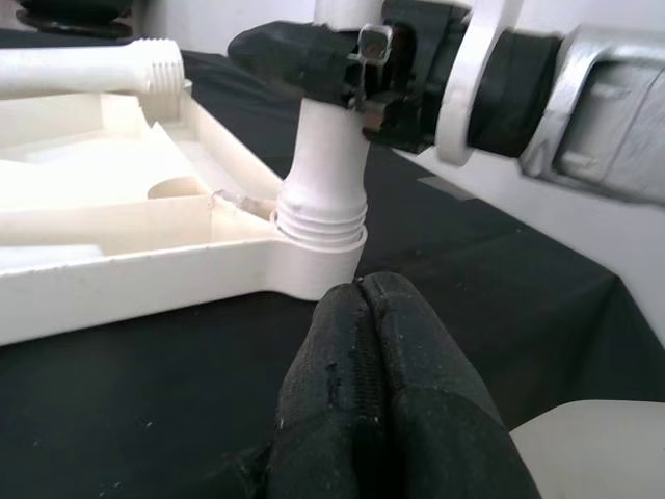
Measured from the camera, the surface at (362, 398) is 2.4 in away.
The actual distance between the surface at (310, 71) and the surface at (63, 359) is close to 6.6 in.
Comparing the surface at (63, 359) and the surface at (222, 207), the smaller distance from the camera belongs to the surface at (63, 359).
